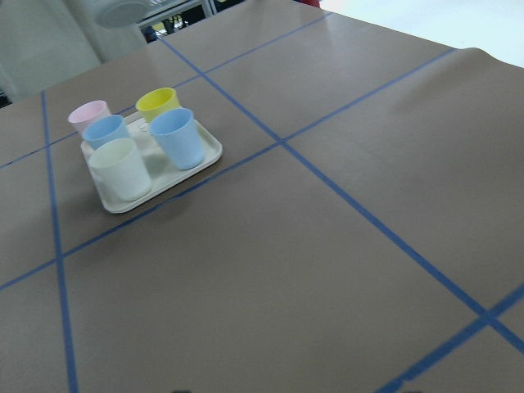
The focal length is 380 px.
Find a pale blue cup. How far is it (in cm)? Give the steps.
Pixel: (108, 128)
Edge pixels: (83, 139), (125, 124)
Span in the image = √((125 − 83)² + (139 − 124)²) = 45 px
Real span ≈ 8.0 cm
Distance from the camera = focal length × real span ÷ span in the image = 380 × 8.0 ÷ 45 = 67.6 cm
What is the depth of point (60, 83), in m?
1.22
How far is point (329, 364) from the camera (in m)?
0.37
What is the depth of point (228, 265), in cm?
49.5
